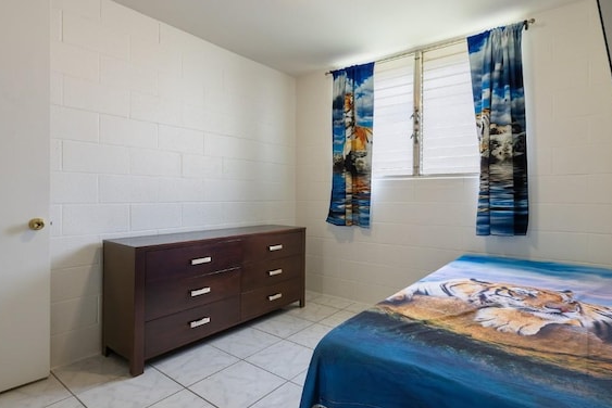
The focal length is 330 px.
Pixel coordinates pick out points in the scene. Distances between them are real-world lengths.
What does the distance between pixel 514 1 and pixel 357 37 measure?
3.81 ft

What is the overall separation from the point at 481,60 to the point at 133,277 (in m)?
2.94

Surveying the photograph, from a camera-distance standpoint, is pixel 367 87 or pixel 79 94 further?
pixel 367 87

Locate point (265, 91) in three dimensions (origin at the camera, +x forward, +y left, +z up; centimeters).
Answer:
(351, 43, 120)

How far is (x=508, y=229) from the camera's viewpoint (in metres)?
2.43

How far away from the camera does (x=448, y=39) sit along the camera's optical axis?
277 centimetres

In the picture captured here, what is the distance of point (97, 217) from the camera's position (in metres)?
2.30

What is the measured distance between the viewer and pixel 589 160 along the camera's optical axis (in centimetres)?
220

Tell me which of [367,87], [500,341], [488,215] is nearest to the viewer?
[500,341]

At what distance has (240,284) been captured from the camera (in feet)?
8.75

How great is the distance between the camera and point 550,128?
2327mm

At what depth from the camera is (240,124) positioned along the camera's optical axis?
326 centimetres

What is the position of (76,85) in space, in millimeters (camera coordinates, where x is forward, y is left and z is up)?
(2194, 1501, 782)

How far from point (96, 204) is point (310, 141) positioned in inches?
85.3

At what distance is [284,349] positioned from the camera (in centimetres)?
238

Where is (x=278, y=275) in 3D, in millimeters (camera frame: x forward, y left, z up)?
(2994, 241, -638)

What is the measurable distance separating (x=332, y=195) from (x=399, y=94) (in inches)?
46.6

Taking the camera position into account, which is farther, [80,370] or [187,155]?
[187,155]

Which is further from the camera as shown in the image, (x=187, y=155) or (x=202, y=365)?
(x=187, y=155)

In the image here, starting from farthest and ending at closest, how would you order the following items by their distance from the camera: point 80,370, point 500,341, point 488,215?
point 488,215 → point 80,370 → point 500,341

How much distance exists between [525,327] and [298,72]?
323 cm

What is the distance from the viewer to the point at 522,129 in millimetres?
2392

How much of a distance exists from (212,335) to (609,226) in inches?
115
